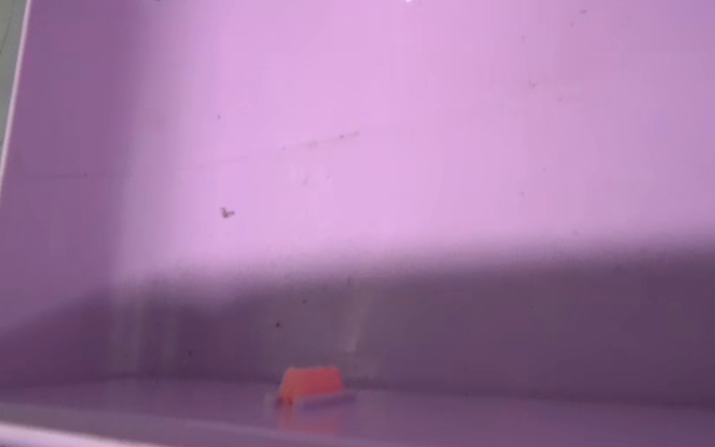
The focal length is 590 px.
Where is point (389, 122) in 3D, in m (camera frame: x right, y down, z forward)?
(0.008, -0.024, 0.144)

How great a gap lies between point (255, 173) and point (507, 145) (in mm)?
73

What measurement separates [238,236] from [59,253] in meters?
0.051

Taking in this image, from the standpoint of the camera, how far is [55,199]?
0.561 feet

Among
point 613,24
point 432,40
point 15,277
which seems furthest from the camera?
point 15,277

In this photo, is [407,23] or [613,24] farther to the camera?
[407,23]

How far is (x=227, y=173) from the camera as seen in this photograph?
0.172 meters

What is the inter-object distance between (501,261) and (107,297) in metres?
0.118

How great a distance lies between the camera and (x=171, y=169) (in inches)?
7.19

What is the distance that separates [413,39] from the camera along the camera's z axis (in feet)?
0.467

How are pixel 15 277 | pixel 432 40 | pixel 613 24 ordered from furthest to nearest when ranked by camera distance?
pixel 15 277, pixel 432 40, pixel 613 24

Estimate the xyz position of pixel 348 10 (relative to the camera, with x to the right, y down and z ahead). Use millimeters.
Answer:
(-2, -54, 154)

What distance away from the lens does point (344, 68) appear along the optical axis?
6.03 inches

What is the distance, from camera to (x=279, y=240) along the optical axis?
0.160 meters

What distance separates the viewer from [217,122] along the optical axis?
6.94 inches

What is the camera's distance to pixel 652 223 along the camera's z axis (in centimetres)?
10.9

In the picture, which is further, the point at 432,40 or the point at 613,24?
the point at 432,40

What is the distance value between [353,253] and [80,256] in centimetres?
8.3

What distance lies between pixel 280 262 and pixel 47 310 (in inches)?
2.64

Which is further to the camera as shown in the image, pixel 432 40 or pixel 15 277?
pixel 15 277

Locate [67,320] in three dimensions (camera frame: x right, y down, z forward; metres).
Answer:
(-0.081, 0.024, 0.174)

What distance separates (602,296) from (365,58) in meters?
0.079

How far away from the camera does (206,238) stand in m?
0.174
